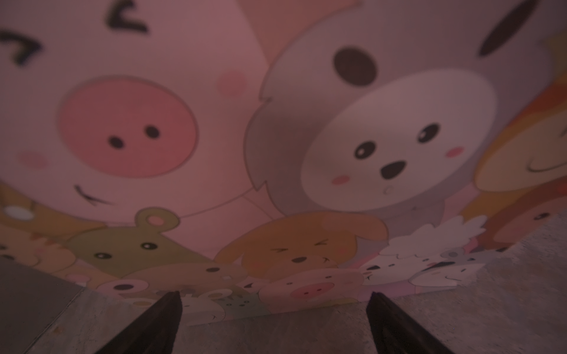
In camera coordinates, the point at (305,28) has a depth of 4.1cm.
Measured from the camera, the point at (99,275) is 9.9cm away.
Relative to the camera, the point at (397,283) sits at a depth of 13.5cm.
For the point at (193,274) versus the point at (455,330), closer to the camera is the point at (193,274).
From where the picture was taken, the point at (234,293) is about 12.3cm away.
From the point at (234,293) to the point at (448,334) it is 14.2cm.
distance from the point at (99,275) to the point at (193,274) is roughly 4.5cm
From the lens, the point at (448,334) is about 13.0cm away.
